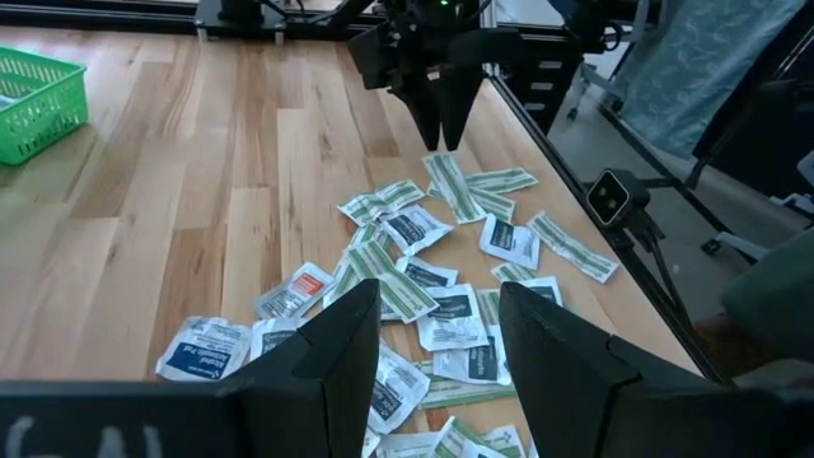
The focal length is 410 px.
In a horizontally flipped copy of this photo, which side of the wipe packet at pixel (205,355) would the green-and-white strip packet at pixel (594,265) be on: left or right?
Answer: left
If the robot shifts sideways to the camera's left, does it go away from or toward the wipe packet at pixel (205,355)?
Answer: toward
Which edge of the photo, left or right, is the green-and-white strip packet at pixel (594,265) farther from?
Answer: left
